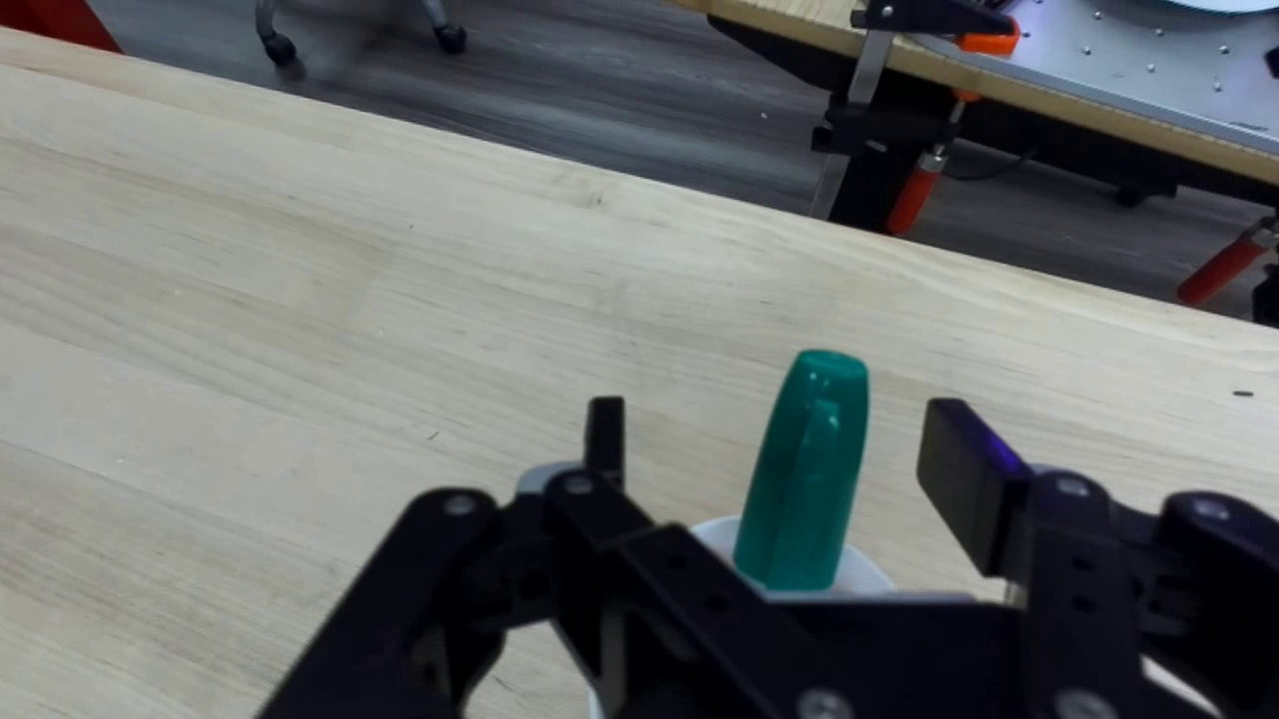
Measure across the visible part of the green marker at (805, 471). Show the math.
Physical span ≈ 2.0 cm
Opposite edges: (756, 461), (856, 482)
Span in pixels = √((856 − 756)² + (482 − 461)²) = 102 px
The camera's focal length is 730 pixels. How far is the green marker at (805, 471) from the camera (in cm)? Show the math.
Distance = focal length × physical span ÷ span in pixels = 730 × 2.0 ÷ 102 = 14.3 cm
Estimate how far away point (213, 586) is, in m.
0.245
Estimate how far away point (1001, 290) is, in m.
0.298
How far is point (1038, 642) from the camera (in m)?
0.077
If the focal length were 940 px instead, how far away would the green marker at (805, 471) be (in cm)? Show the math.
Distance = focal length × physical span ÷ span in pixels = 940 × 2.0 ÷ 102 = 18.4 cm
